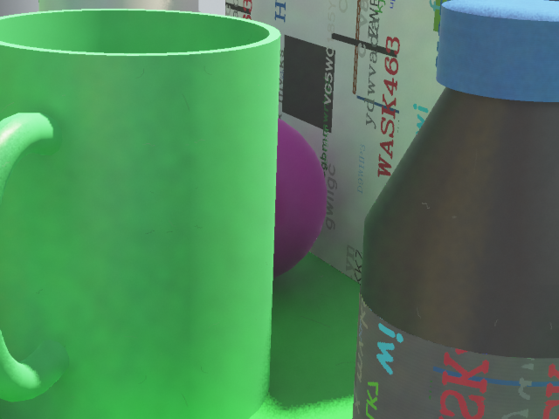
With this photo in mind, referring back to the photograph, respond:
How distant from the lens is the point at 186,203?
27.5 cm

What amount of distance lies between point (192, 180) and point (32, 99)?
0.044 m

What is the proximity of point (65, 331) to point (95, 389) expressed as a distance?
1.8 centimetres

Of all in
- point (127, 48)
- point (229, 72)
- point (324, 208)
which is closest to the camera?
point (229, 72)

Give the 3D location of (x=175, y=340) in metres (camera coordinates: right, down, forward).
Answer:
(-0.028, 0.035, 0.286)

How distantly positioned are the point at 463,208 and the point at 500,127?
0.015m

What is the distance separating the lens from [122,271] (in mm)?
276

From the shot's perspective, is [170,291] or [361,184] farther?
[361,184]

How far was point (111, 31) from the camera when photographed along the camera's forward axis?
0.337 m

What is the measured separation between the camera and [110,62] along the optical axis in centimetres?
25.9

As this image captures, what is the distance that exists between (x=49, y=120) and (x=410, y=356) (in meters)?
0.120

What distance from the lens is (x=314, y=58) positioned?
424mm

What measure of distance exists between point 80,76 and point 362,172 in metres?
0.164

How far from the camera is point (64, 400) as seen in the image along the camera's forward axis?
0.950 ft

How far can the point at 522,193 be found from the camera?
17.4cm

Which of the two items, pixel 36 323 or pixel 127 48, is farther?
pixel 127 48

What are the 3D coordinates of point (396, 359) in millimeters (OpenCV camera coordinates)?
(20, 26, 187)

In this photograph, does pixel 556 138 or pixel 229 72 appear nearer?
pixel 556 138

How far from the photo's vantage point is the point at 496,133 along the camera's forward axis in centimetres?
17.7

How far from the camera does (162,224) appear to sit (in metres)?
0.274

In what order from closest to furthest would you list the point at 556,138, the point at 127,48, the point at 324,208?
the point at 556,138
the point at 127,48
the point at 324,208

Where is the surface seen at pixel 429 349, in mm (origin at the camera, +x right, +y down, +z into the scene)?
(25, 24, 181)
